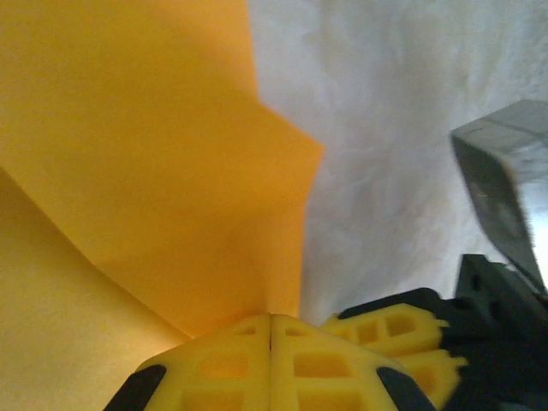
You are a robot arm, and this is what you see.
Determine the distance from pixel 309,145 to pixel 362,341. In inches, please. 2.8
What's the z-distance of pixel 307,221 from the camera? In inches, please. 4.7
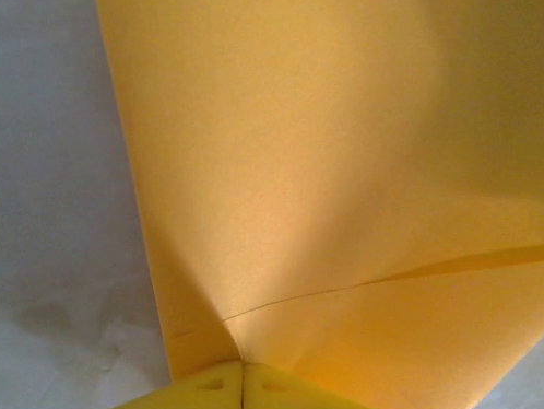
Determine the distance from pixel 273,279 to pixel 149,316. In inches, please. 1.0
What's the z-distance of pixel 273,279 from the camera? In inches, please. 3.4
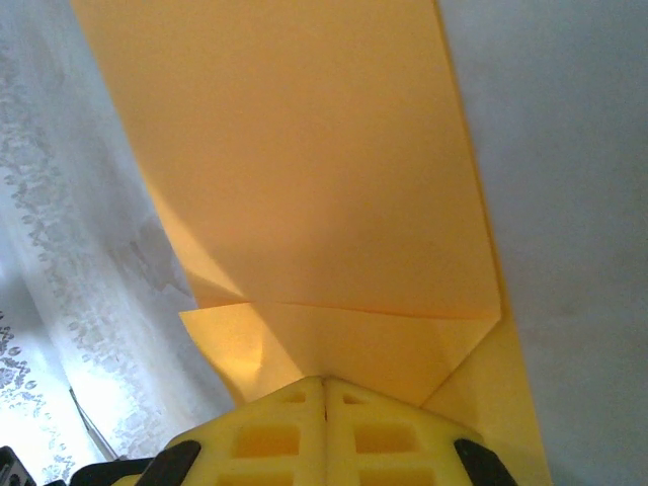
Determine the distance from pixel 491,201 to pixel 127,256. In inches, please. 6.3
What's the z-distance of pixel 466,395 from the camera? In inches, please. 2.5
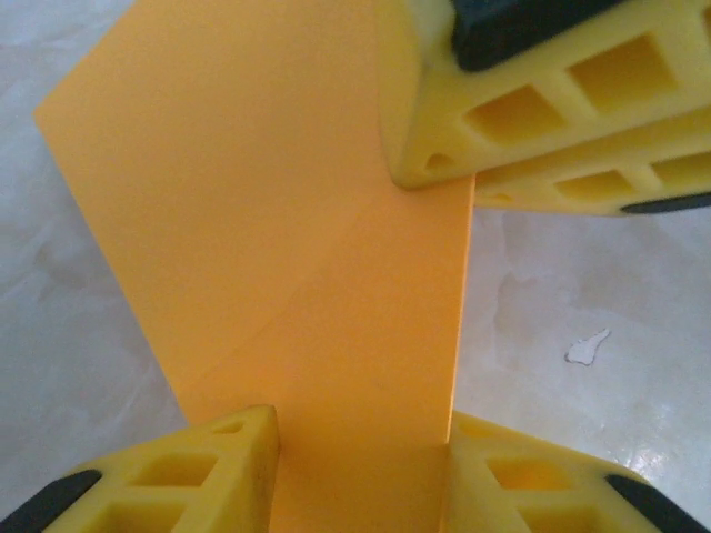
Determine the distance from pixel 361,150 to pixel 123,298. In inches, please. 3.5
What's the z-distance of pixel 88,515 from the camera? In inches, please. 2.1
